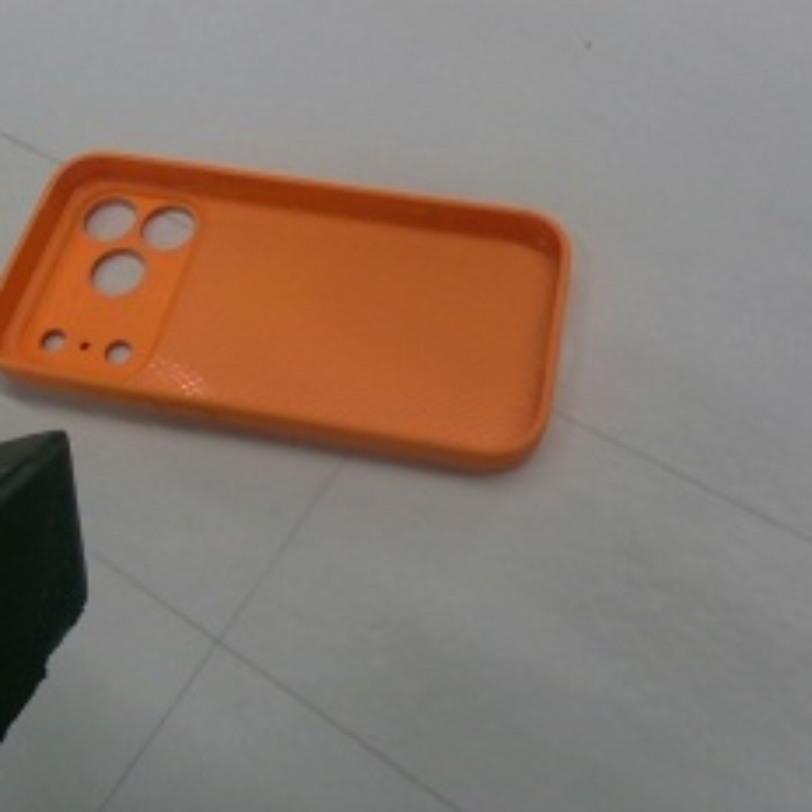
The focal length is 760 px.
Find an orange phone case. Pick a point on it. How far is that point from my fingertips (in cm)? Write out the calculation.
Where the fingertips would meet: pixel (443, 463), depth ≈ 11.2 cm
Orange phone case: pixel (341, 323), depth ≈ 21.1 cm
Ahead = object depth - fingertip depth = 21.1 - 11.2 = 9.9 cm
Right of the fingertips ≈ -2.1 cm
Down from the fingertips ≈ -3.3 cm
Total distance = √(ahead² + right² + down²) = √(9.9² + (-2.1)² + (-3.3)²) = 10.6 cm
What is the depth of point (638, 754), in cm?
16.2
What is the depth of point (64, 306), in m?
0.220
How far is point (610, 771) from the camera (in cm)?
16.1
